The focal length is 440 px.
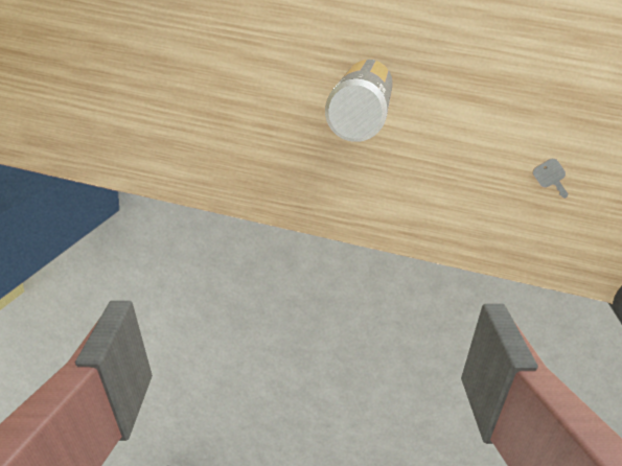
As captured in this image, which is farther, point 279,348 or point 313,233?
point 279,348

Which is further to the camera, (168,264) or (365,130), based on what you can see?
(168,264)

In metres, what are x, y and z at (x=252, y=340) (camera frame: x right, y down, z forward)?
(-0.268, 0.491, 2.025)

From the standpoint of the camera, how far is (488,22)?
0.44 metres

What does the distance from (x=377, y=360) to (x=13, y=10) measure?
5.770 ft

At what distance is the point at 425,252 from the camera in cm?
57.0

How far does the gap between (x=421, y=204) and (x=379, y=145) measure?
0.09m

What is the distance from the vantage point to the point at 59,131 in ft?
1.95

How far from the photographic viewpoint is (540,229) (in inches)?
20.70

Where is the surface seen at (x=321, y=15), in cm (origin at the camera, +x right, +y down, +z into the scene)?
(1.1, -23.0, 46.2)

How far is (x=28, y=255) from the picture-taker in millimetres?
1365

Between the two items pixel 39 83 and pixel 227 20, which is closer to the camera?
pixel 227 20

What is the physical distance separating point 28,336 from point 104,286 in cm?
67.6

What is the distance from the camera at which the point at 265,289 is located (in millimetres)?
1872

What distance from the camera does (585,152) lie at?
0.47m

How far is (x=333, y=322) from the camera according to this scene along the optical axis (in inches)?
74.05

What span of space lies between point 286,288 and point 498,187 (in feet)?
4.60
